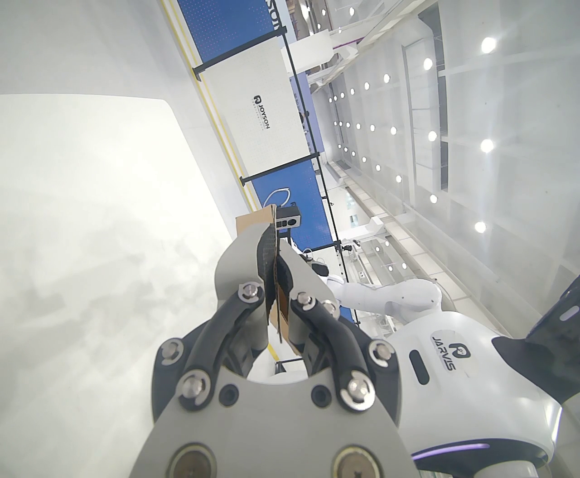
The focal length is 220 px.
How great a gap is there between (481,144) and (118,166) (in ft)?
17.95

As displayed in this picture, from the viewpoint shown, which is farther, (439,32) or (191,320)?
(439,32)

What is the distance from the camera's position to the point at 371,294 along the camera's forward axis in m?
0.68

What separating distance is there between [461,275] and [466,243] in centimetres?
77.7

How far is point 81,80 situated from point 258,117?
2127mm

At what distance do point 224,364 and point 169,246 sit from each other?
0.46 m

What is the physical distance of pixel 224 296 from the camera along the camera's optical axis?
0.10 meters

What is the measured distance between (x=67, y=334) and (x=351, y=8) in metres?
7.12

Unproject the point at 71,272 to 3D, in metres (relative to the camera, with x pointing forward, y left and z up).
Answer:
(0.266, 0.267, -0.038)

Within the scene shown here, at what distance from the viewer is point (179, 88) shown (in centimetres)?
205.7

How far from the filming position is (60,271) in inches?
9.97

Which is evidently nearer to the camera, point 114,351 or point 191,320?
point 114,351

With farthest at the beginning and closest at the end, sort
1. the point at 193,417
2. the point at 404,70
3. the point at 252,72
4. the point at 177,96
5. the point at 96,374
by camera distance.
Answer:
the point at 404,70 > the point at 252,72 > the point at 177,96 > the point at 96,374 > the point at 193,417

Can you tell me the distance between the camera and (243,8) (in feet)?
7.36

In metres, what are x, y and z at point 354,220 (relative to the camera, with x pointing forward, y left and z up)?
(6.994, -2.494, 0.733)

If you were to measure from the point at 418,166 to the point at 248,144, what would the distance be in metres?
4.55

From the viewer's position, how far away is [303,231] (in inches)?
143.25

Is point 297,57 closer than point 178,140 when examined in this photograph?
No

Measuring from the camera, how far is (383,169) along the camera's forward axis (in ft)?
21.32

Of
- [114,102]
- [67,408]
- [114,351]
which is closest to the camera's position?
[67,408]

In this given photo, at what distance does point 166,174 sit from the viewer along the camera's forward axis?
526 millimetres

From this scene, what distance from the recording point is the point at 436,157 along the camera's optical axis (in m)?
4.72

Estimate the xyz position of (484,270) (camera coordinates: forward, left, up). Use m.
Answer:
(4.183, -4.221, -0.552)
